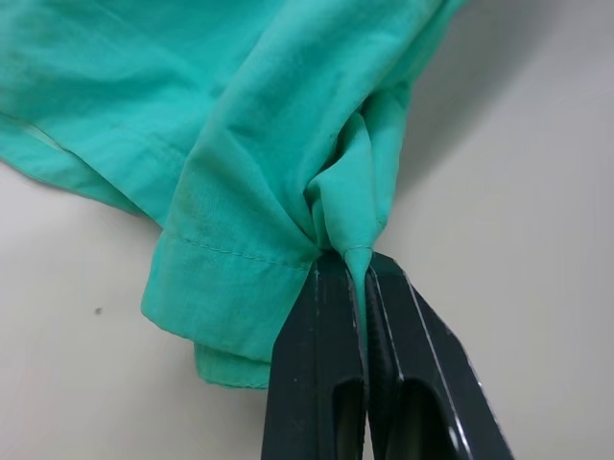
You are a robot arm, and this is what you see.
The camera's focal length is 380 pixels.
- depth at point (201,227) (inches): 3.7
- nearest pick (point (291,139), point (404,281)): point (404,281)
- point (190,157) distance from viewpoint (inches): 3.8
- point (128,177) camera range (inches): 5.3
